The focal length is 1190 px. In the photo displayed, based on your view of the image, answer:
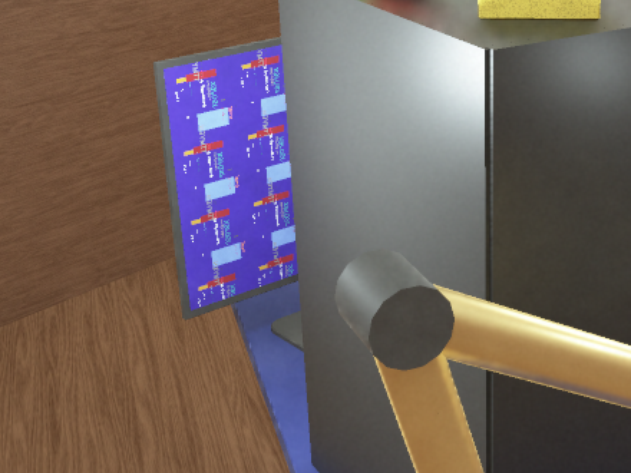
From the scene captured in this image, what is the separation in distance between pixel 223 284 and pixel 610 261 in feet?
2.388

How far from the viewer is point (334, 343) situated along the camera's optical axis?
130.0 cm

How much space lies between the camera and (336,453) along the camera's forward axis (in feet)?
4.497

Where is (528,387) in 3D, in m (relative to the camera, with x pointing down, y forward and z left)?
(0.130, 1.007, -0.182)

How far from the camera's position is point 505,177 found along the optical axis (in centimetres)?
92.2

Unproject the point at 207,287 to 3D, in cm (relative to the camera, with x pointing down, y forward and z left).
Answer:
(6.8, 160.7, 14.3)

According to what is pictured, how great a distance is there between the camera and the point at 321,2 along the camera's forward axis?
1139mm

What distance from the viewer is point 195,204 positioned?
155.8cm

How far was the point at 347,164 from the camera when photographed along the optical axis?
116.4cm

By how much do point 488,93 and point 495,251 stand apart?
13.0 cm

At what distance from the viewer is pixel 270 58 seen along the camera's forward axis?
1.559 metres

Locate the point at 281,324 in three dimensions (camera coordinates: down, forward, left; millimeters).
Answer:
(132, 1790, 50)

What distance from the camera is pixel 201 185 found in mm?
1555

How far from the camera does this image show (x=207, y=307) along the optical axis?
1.617 m
